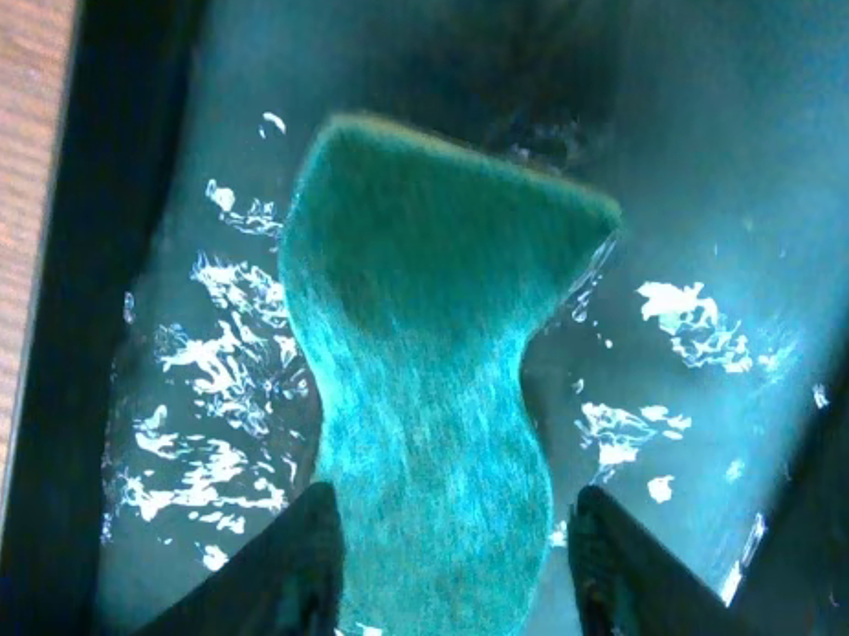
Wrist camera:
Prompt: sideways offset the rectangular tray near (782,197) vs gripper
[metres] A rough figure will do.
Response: right by 0.08 meters

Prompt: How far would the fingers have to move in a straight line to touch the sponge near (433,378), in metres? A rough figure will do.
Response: 0.03 meters

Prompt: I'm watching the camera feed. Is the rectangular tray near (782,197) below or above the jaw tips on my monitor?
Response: above

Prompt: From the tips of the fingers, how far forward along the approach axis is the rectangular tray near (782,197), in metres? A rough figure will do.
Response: 0.07 meters

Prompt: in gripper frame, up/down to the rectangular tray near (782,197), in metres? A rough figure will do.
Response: up by 0.03 meters

